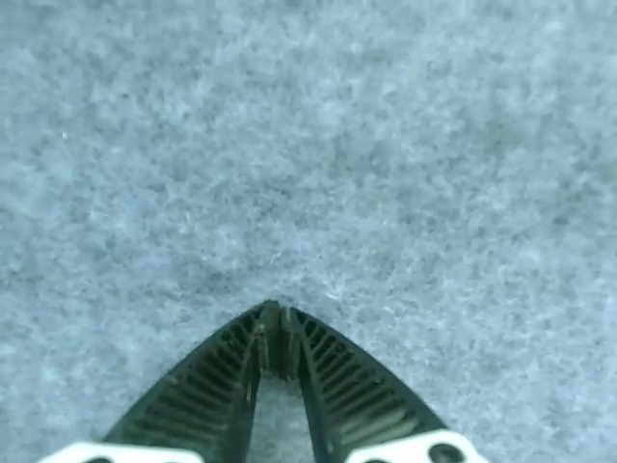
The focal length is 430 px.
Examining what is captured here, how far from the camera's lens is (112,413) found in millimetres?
144

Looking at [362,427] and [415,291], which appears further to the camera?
[415,291]

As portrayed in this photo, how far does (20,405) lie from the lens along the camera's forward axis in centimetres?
14.4

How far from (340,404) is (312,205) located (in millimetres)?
66

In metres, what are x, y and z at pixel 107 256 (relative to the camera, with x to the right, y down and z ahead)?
(-0.068, 0.008, 0.139)

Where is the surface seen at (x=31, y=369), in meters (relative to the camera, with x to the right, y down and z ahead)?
(-0.096, 0.045, 0.143)

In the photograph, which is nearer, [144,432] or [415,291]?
[144,432]

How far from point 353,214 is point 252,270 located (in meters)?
0.037

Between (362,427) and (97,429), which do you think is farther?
(97,429)

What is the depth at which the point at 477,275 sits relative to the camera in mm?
141

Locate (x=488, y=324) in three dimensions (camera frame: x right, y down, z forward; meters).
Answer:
(0.054, 0.030, 0.143)

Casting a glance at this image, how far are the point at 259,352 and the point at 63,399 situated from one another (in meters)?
0.081

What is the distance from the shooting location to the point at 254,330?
11.1 centimetres

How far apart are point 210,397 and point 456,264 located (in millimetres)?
87

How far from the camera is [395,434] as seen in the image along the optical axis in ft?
0.271

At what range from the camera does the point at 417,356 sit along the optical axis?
0.144 metres

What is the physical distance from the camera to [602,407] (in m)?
0.146

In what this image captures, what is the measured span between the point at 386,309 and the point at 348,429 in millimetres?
62

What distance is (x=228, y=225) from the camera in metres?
0.138

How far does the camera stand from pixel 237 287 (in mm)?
141

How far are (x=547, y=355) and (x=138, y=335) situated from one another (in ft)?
0.440
